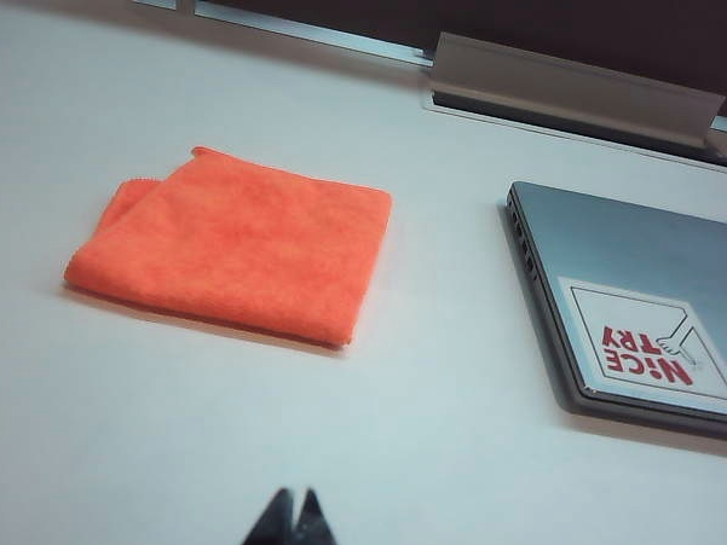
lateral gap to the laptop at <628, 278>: Right 19 cm.
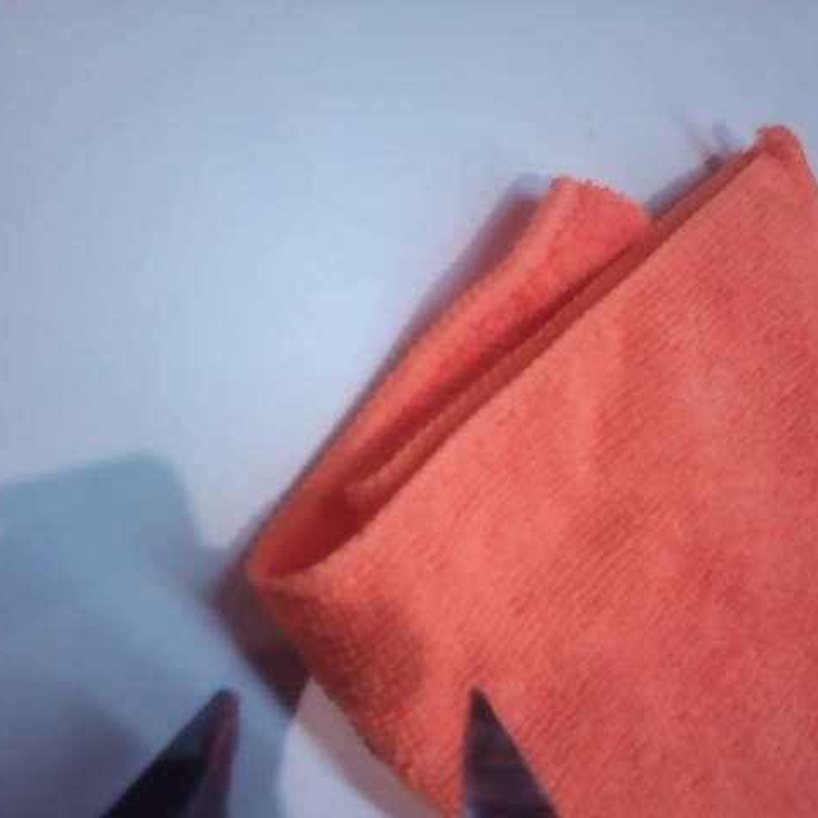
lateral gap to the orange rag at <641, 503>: Right 5 cm.
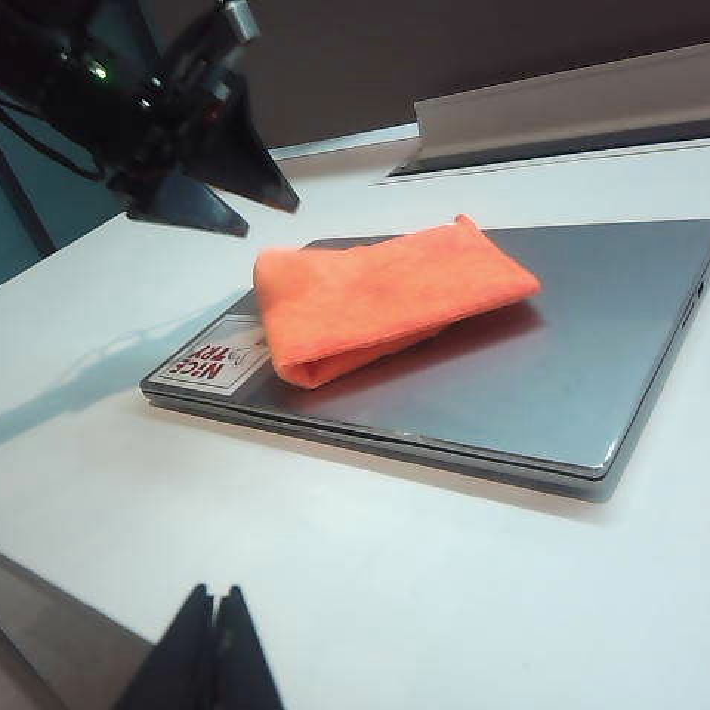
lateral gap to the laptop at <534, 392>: Right 13 cm.
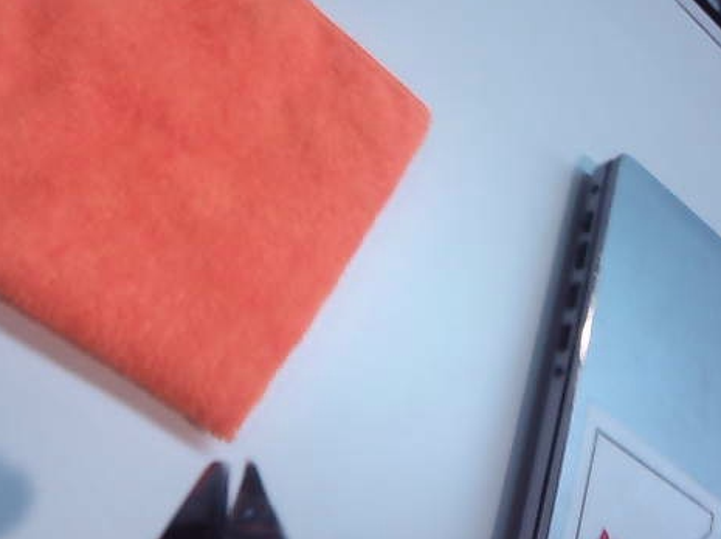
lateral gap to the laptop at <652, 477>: Right 15 cm.
